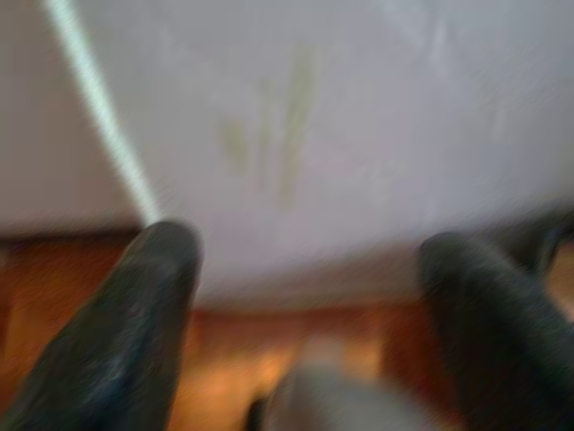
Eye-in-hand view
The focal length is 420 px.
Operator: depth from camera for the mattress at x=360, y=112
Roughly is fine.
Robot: 255 mm.
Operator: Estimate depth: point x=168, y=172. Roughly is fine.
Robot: 291 mm.
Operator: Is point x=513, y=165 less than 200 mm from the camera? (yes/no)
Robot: No.
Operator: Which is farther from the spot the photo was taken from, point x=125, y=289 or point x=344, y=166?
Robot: Point x=344, y=166.
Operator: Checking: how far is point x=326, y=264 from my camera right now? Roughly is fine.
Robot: 458 mm.
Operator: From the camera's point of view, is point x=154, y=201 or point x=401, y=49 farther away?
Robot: Point x=154, y=201.
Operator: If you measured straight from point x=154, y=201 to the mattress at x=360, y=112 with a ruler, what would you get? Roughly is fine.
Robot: 168 mm.
